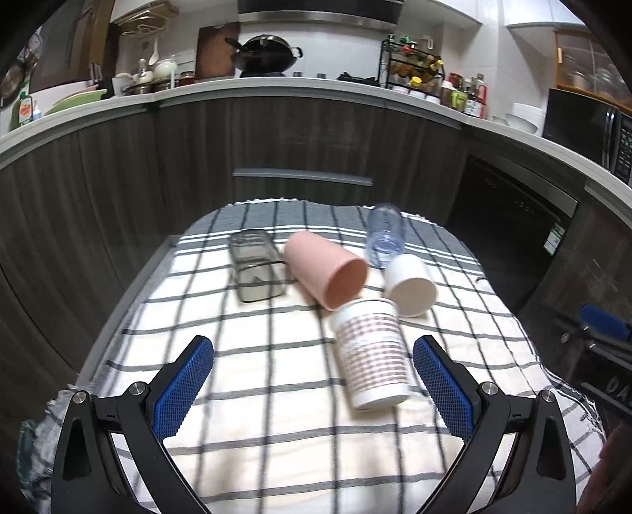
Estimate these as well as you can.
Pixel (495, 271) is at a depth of 27 in.
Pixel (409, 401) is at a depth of 8 in.
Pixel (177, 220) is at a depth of 42 in.
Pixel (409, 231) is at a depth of 19 in.
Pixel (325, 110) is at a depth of 31 in.
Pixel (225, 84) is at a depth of 27 in.
